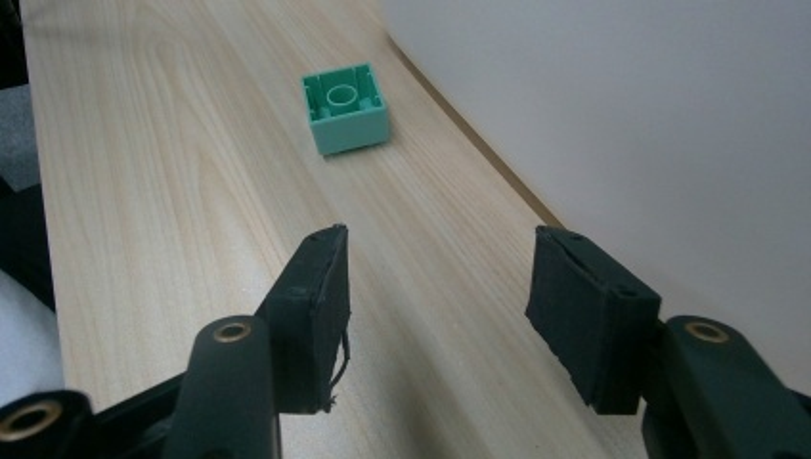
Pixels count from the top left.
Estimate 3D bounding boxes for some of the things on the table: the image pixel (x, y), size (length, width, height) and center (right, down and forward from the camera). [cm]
green toy block: [347, 108], [3.3, 3.2, 2.1], [-2.6, -5.2, 18.5] cm

